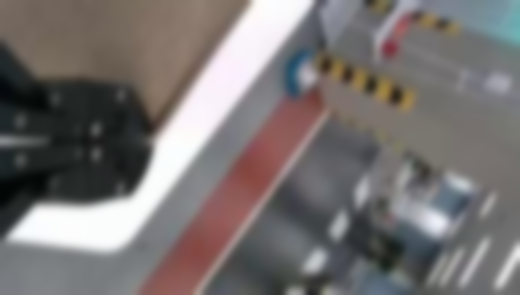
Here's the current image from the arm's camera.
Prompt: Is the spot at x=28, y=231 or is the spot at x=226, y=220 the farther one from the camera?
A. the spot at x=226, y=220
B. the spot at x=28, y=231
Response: A

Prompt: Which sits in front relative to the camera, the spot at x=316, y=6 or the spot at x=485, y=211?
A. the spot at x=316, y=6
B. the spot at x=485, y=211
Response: A

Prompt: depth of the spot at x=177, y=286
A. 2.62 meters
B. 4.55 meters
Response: A

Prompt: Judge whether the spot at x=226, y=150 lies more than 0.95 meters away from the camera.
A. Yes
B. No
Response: A

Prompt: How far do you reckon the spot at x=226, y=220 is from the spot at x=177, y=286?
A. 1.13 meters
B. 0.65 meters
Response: B

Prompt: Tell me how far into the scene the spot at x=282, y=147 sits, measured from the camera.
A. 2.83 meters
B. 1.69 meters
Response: A

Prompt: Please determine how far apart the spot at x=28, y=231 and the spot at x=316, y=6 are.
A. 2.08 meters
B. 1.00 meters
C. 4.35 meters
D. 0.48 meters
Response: A

